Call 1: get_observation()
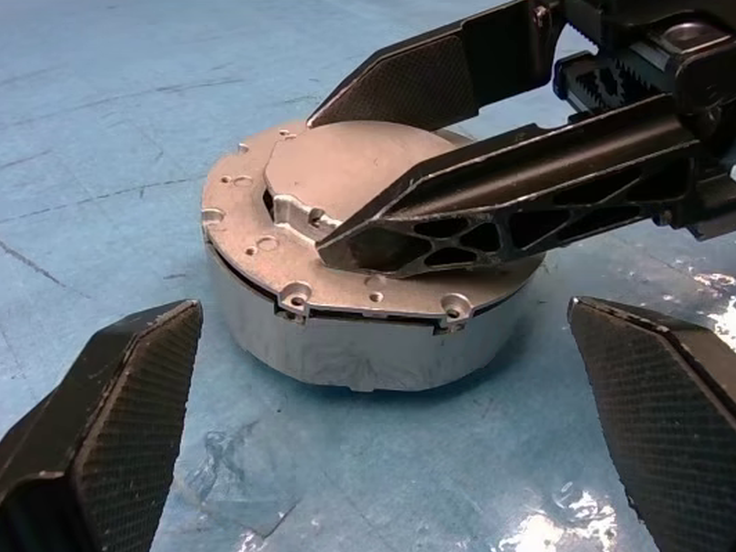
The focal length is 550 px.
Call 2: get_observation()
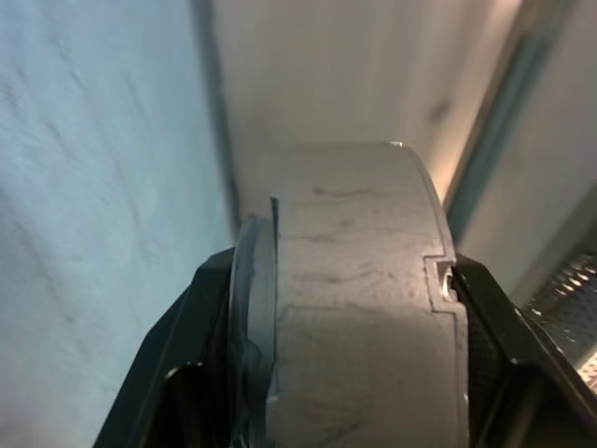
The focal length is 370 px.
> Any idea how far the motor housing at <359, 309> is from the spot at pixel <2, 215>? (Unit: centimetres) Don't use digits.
Sixteen centimetres
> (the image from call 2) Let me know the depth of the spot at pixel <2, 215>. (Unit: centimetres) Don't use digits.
Fifteen centimetres
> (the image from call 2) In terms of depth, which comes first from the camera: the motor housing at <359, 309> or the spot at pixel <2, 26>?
The motor housing at <359, 309>
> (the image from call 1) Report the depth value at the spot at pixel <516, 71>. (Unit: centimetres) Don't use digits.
Sixteen centimetres
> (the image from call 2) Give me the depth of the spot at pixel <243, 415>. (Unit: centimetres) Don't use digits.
Seven centimetres
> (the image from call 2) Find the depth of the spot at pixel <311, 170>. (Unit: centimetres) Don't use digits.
Eight centimetres
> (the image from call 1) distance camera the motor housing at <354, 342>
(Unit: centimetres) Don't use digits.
Twelve centimetres
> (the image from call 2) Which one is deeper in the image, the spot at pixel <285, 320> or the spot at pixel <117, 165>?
The spot at pixel <117, 165>
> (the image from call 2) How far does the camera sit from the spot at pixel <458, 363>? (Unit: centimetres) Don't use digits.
Six centimetres
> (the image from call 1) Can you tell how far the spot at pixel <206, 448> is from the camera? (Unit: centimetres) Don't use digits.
Thirteen centimetres
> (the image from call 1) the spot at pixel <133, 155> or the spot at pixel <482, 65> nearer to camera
The spot at pixel <482, 65>
